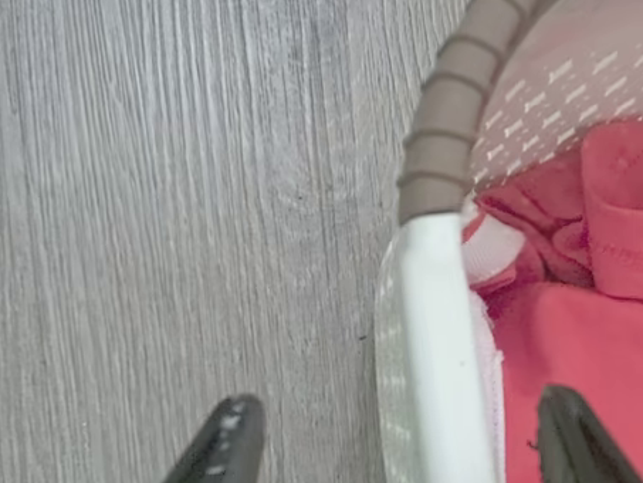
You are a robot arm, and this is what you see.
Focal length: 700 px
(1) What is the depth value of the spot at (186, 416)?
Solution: 0.245 m.
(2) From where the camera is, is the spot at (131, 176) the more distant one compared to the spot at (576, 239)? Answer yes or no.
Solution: Yes
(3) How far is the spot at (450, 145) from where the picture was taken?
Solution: The depth is 0.108 m.
